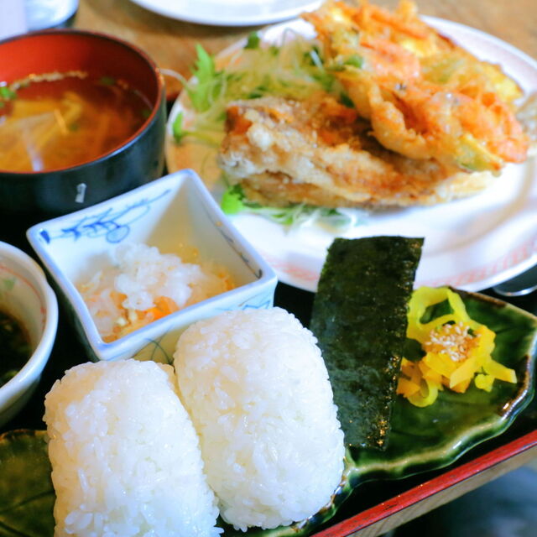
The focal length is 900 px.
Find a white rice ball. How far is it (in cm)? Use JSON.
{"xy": [262, 415], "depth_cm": 30.4}
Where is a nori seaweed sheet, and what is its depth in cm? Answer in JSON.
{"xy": [365, 329], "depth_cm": 35.6}
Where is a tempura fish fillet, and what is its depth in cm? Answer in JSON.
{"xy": [326, 159], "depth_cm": 40.6}
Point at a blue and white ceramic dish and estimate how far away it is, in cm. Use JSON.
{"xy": [158, 228], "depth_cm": 38.3}
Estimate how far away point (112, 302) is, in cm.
35.4
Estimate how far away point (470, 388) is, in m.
0.350
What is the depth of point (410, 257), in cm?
37.0
